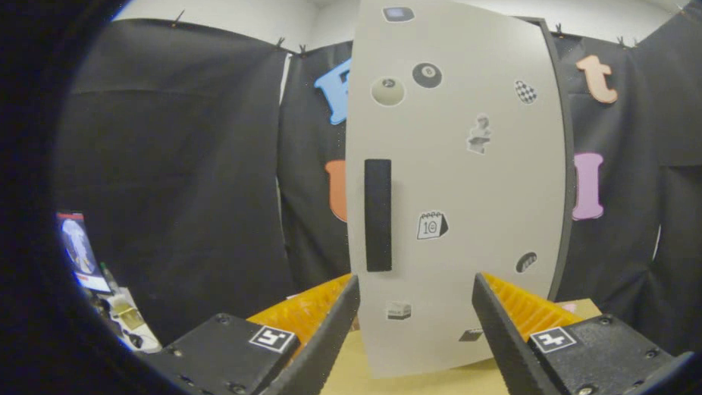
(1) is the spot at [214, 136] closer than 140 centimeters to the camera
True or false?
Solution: true
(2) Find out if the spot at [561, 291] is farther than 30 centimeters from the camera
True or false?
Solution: true
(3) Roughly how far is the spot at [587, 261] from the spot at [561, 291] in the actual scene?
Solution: 19.7 centimeters
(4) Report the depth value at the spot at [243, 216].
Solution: 104.5 centimeters
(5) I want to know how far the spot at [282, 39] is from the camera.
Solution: 101.9 centimeters
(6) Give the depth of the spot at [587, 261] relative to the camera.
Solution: 64.7 centimeters
